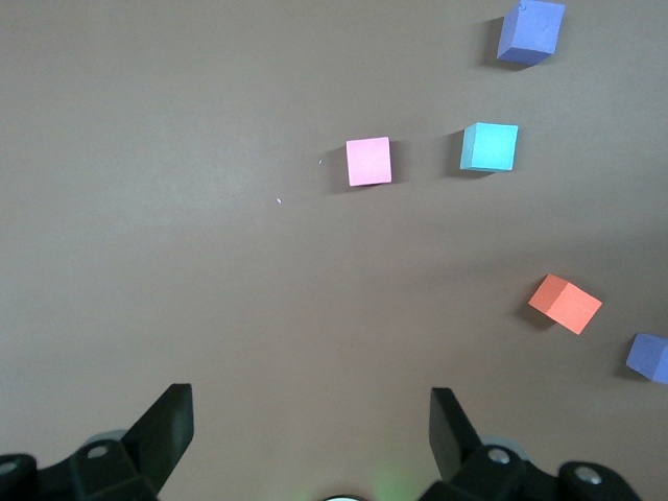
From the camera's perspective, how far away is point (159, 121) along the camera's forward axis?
62.6 centimetres

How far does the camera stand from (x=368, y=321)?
0.674 metres

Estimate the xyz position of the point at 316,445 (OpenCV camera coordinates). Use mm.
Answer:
(-36, 337, 714)

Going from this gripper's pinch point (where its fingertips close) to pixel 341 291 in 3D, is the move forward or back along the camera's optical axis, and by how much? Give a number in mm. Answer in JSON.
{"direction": "forward", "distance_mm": 502}

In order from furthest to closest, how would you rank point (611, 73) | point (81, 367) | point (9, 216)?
point (81, 367)
point (9, 216)
point (611, 73)

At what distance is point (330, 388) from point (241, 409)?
16.1cm

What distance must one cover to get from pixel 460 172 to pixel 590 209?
0.216 m

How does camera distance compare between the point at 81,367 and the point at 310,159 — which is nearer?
the point at 310,159

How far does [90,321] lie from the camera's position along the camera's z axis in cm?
68.4

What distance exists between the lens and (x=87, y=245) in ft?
2.170

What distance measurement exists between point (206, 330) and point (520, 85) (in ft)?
2.081

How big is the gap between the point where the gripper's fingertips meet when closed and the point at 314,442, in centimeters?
61.1

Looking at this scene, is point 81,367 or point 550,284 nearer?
point 550,284

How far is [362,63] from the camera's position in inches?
23.89

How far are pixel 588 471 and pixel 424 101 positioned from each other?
59.7cm

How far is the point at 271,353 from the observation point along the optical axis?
687 millimetres

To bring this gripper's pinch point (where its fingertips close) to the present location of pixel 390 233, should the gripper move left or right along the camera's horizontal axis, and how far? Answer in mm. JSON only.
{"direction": "right", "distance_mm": 96}

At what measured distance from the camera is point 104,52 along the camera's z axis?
0.611 meters

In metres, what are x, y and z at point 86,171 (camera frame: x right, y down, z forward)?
(-0.401, -0.133, 0.641)

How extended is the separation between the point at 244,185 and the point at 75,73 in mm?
307

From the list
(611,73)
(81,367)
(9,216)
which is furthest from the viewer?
(81,367)

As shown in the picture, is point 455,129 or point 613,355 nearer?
point 455,129

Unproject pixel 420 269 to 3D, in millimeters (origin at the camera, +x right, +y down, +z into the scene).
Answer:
(134, 24, 658)

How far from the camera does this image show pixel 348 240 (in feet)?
2.140

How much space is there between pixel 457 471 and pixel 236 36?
25.73 inches

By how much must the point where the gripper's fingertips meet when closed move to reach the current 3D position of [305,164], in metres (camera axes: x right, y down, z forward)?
(-0.040, -0.204, 0.469)

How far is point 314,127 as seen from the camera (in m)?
0.624
